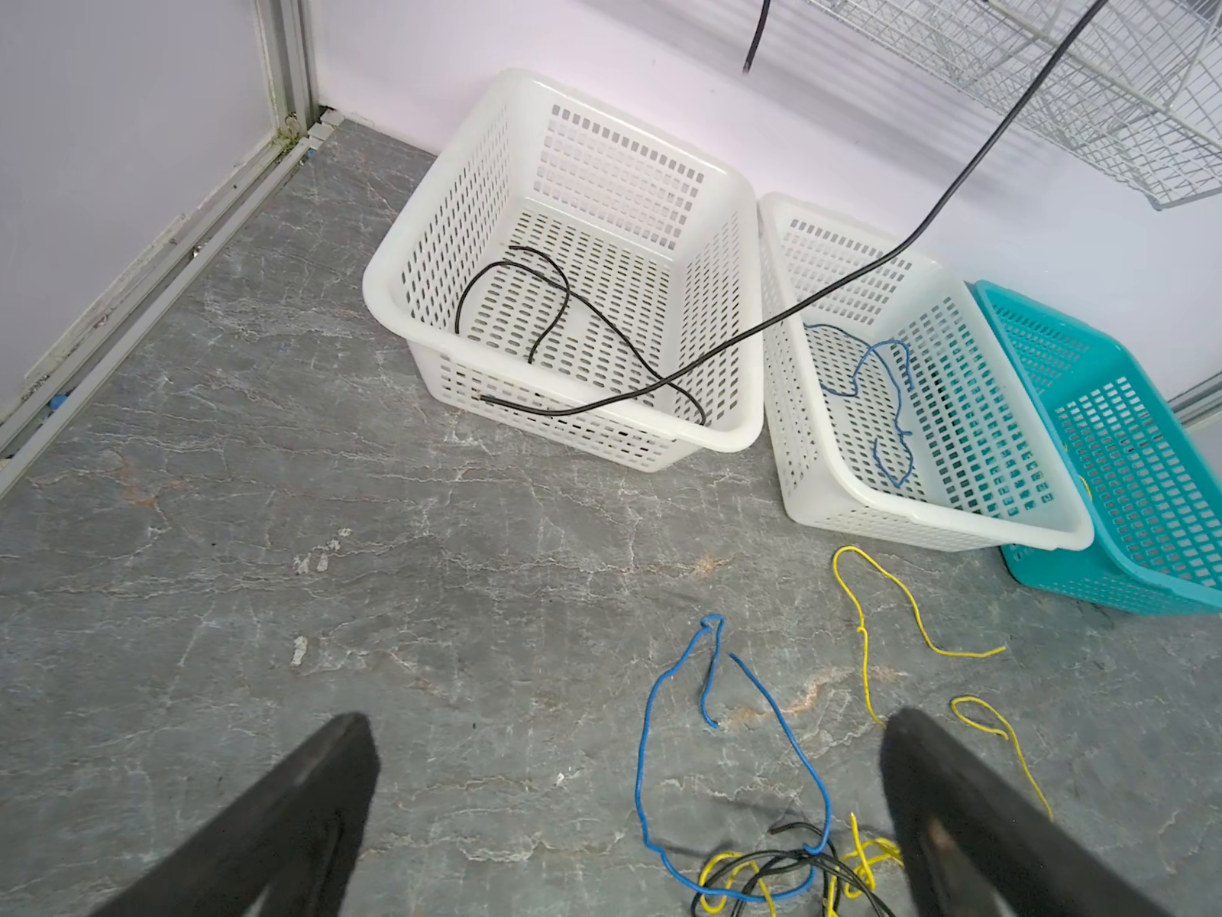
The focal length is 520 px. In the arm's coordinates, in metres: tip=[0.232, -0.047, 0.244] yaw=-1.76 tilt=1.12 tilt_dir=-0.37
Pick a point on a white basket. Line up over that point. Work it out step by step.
White basket: pixel (589, 440)
Going straight down, the gripper lands at: (455, 818)
Error right in the image ≈ 0.057 m
Error up in the image ≈ 0.223 m
Image right, in the arm's axes = (cos(yaw), sin(yaw)) = (cos(-1.76), sin(-1.76)) = (-0.188, -0.982)
Image up, in the arm's axes = (-sin(yaw), cos(yaw)) = (0.982, -0.188)
Move = error right * image right + error up * image up = 0.057 * (-0.188, -0.982) + 0.223 * (0.982, -0.188) = (0.208, -0.098) m
New position = tip + move = (0.232, -0.047) + (0.208, -0.098) = (0.440, -0.145) m
Distance to move = sqrt(0.208^2 + (-0.098)^2) = 0.230 m
Lined up to begin with (within 0.02 m)? 0.230 >= 0.02, so no
